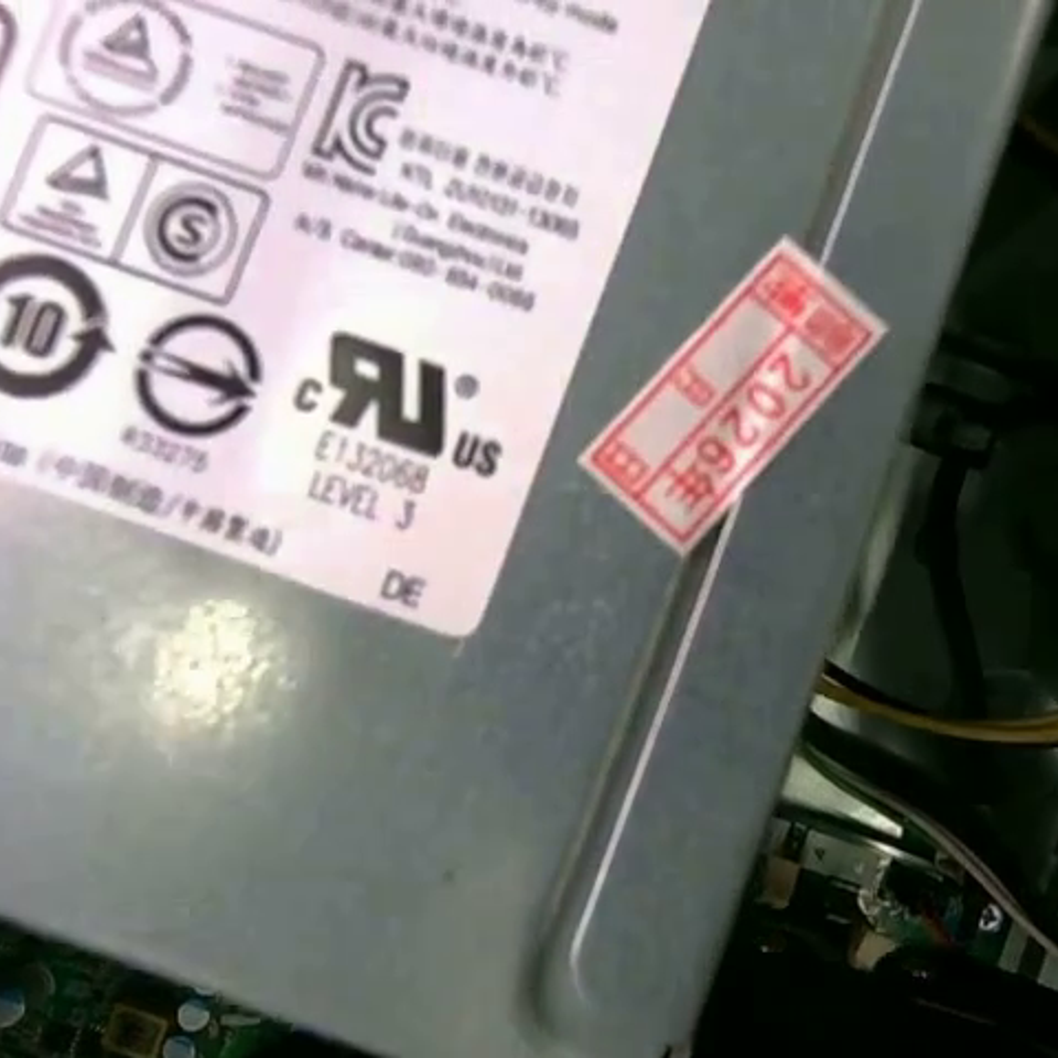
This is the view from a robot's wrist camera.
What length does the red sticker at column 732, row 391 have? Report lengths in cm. 1.5 centimetres
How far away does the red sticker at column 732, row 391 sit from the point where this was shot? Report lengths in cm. 4.2 centimetres
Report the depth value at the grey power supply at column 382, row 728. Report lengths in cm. 4.1 centimetres
